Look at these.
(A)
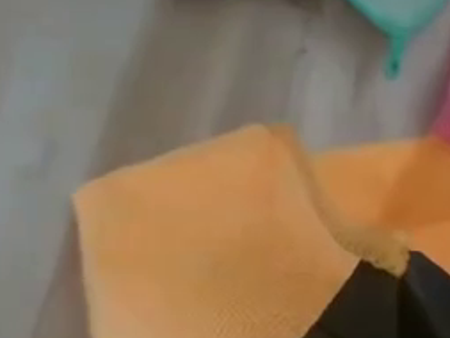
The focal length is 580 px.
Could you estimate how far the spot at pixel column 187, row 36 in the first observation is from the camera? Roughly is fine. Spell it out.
Eleven inches

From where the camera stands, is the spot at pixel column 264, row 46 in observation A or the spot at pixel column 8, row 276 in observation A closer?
The spot at pixel column 8, row 276 in observation A

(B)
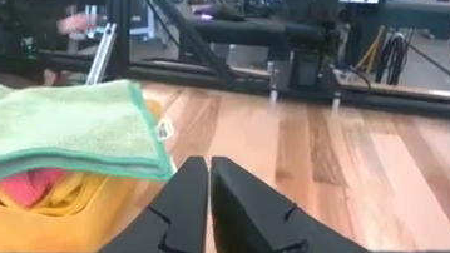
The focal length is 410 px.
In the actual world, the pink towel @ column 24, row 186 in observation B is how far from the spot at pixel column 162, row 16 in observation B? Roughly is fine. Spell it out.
Twenty-one inches

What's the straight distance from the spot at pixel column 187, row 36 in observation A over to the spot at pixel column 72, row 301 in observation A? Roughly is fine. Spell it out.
Five inches

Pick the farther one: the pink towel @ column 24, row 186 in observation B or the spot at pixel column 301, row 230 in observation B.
The pink towel @ column 24, row 186 in observation B

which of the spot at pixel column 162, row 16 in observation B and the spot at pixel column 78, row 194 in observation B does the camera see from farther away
The spot at pixel column 162, row 16 in observation B

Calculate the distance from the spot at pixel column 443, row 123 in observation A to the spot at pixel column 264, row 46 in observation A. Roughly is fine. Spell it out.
Four inches

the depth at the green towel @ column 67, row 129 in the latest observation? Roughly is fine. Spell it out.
Fourteen inches

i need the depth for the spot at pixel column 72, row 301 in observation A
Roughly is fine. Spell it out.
Ten inches

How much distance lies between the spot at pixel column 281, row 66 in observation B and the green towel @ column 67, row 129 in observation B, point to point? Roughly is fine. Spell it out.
Twenty-four inches

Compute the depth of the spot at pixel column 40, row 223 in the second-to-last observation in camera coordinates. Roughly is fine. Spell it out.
Ten inches

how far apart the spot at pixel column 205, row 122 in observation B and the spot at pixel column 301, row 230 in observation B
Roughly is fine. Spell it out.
Twenty-two inches

